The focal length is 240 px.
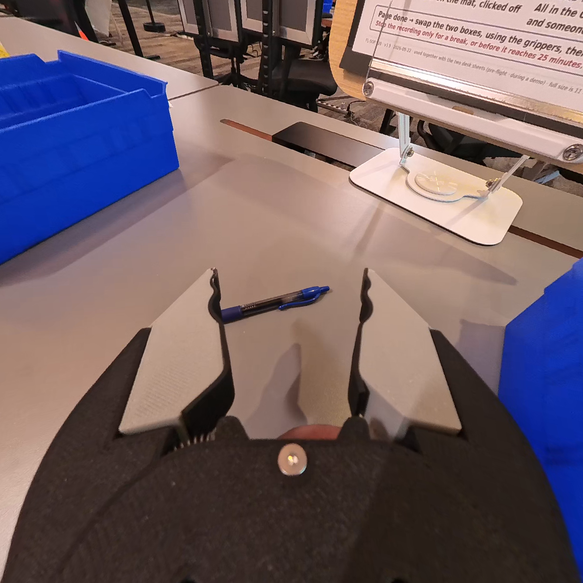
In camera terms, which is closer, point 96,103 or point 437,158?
point 96,103

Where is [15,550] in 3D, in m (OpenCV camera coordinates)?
(-0.047, 0.044, 0.041)

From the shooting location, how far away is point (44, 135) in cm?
22.0

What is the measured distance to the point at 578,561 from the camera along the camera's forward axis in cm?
9.7

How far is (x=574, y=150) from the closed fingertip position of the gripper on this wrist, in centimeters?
25.0

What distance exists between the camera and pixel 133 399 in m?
0.065

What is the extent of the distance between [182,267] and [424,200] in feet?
1.108

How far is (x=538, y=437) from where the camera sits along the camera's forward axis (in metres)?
0.145

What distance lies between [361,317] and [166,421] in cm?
8.2

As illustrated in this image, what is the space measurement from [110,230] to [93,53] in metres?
0.832

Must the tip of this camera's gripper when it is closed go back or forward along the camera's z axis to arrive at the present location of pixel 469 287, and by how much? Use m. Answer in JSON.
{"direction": "forward", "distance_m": 0.112}

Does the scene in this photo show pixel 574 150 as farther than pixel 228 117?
No

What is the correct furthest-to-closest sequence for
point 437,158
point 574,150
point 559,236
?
1. point 437,158
2. point 559,236
3. point 574,150

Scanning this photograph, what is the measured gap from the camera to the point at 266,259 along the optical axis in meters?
0.272

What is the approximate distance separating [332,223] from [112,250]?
257 millimetres

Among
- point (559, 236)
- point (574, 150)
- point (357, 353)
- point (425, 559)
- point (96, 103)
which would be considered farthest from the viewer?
point (559, 236)

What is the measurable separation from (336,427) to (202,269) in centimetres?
19.5

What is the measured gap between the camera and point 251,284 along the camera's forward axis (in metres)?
0.250

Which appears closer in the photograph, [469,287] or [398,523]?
[398,523]

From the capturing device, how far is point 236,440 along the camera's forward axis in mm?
56

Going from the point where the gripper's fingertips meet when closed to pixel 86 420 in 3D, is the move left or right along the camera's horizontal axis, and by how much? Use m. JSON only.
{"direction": "left", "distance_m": 0.050}

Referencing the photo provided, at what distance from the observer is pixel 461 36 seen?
0.214 meters

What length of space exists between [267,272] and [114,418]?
0.209m

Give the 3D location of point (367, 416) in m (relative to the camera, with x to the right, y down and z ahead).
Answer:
(0.022, 0.036, 0.071)

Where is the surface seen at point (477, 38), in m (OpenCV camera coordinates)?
(0.159, -0.217, 0.210)

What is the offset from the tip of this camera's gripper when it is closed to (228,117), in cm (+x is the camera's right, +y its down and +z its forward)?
(-12.7, -33.9, 34.5)

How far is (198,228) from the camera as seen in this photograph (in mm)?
296
